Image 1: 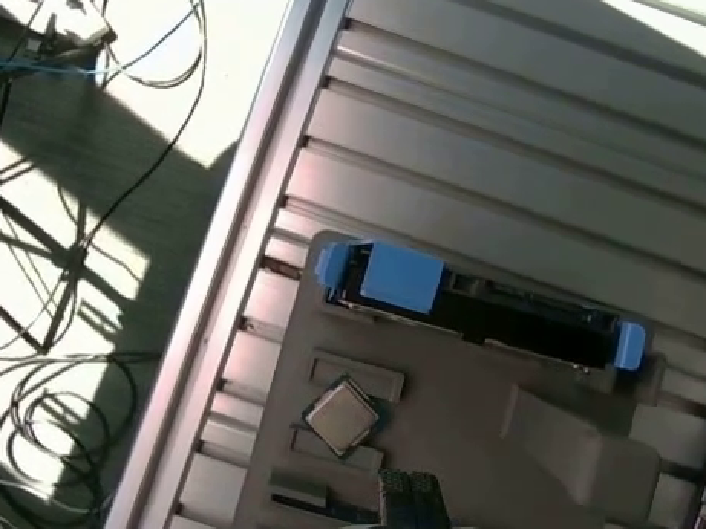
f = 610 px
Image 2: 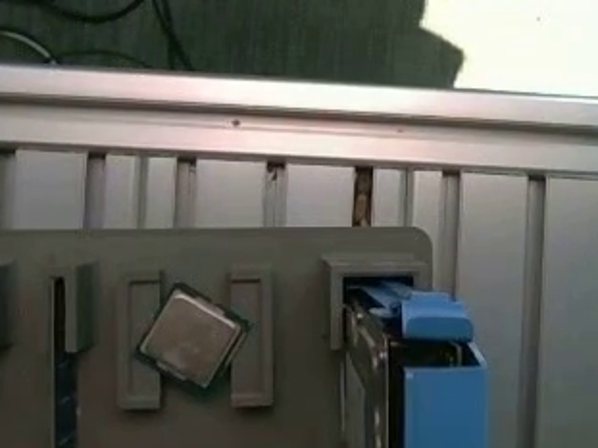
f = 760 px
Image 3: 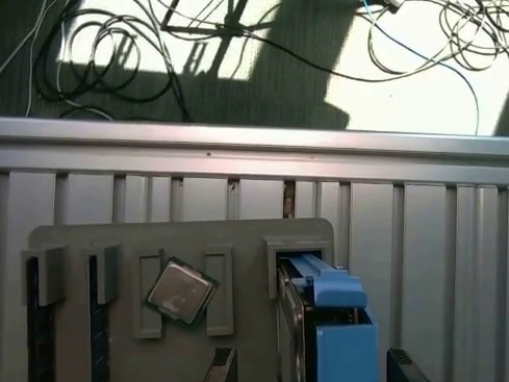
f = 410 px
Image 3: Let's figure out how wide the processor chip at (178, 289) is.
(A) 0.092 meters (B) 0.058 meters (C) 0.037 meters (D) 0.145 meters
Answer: C
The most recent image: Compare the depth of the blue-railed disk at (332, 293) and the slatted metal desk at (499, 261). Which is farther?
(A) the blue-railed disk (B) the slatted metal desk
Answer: B
